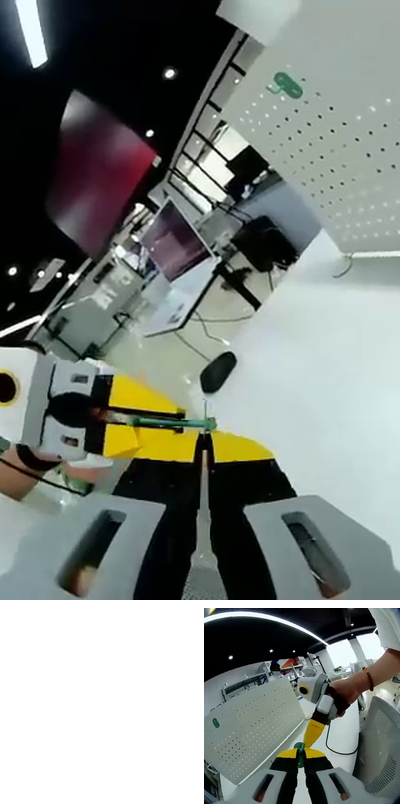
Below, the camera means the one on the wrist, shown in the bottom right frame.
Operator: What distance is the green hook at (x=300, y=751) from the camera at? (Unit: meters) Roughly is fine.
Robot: 0.11 meters
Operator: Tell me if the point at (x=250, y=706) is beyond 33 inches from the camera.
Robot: No
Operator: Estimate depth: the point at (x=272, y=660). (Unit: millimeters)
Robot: 3495 millimeters
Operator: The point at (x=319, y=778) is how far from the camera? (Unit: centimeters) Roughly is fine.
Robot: 4 centimeters
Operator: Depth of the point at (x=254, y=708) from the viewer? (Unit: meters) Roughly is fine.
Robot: 0.40 meters
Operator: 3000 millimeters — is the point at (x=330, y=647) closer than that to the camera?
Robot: No
